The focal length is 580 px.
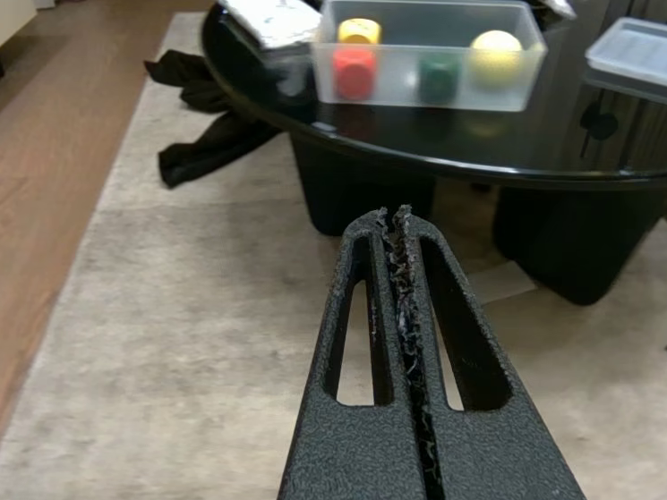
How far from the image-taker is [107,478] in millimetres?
780

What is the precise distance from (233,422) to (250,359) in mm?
115

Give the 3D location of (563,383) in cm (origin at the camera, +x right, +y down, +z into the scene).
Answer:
(34.9, 20.2, 88.9)

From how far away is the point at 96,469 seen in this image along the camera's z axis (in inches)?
31.16

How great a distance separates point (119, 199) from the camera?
4.162 feet

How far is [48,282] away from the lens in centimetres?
107.2

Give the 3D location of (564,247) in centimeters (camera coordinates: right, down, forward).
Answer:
(37.7, -0.6, 95.8)

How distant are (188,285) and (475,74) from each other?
0.641m

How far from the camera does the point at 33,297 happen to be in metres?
1.045

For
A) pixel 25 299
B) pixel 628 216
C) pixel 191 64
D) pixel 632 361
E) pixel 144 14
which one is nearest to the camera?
pixel 628 216

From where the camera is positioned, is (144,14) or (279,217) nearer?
(279,217)

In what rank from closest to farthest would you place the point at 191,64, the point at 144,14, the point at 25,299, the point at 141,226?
the point at 25,299, the point at 141,226, the point at 191,64, the point at 144,14

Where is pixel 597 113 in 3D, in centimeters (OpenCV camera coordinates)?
(30.5, -15.9, 67.6)

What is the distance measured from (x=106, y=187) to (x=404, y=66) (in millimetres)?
873

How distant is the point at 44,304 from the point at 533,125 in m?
0.854

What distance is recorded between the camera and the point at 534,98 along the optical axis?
70.4cm

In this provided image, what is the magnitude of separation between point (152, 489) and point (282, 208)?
2.047 feet

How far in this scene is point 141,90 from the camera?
1.674 metres

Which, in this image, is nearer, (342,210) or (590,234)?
(590,234)

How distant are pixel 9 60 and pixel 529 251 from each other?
1.702 meters

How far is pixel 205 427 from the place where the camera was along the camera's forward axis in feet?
2.747

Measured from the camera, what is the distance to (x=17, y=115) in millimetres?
1567

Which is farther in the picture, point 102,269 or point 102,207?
point 102,207
